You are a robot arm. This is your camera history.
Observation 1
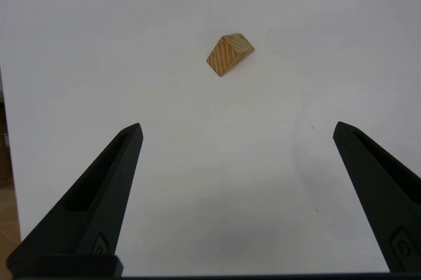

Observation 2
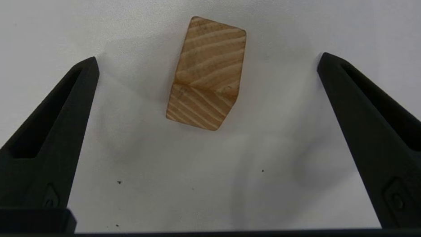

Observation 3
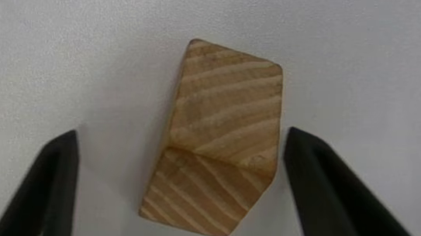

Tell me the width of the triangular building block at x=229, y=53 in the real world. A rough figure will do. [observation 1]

Just about 1 inch.

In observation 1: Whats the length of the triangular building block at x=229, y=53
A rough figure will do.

2 inches, roughly.

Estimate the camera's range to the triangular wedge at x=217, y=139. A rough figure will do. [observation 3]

It's 4 inches away.

